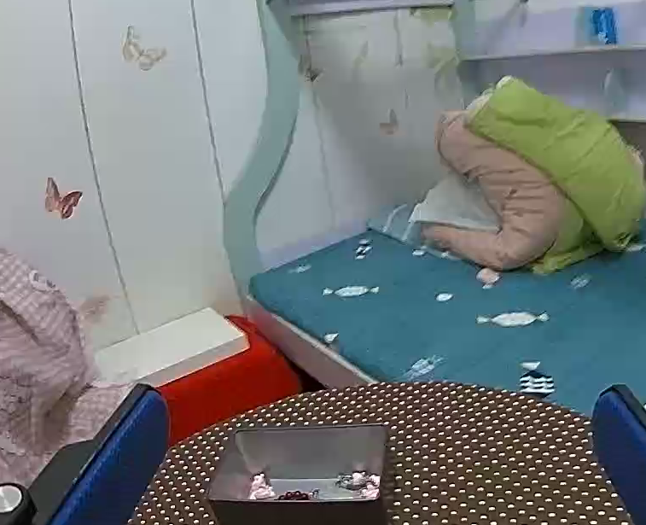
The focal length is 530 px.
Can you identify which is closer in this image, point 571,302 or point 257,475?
point 257,475

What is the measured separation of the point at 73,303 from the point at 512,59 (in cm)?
180.8

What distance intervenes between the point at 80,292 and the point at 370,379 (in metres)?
0.956

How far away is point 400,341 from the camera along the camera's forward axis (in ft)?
4.104

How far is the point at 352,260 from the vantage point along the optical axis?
1.771 metres

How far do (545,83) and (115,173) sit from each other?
1.540m

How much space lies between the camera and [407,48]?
193.8cm

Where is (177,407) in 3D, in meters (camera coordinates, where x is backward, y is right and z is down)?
(-1.391, -0.408, 0.402)

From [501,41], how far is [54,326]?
188.2 cm

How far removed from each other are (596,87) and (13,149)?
190.4 centimetres

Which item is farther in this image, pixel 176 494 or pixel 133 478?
pixel 176 494

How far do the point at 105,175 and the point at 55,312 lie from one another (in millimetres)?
481

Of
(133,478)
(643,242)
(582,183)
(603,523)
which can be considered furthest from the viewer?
(643,242)

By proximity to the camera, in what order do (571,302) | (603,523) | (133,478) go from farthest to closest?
(571,302) > (603,523) > (133,478)

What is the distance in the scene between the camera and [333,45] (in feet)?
5.846

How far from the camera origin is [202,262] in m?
1.728

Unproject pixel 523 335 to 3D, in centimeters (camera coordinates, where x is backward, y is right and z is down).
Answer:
(-114.8, 45.9, 17.3)

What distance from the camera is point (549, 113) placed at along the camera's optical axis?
56.48 inches

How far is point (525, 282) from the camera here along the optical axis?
4.582 ft

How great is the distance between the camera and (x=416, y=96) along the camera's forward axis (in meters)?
2.004

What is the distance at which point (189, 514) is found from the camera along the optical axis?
46.0 centimetres

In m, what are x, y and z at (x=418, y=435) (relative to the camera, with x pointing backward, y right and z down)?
(-0.514, 0.095, 0.178)

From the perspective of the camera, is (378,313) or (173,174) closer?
(378,313)
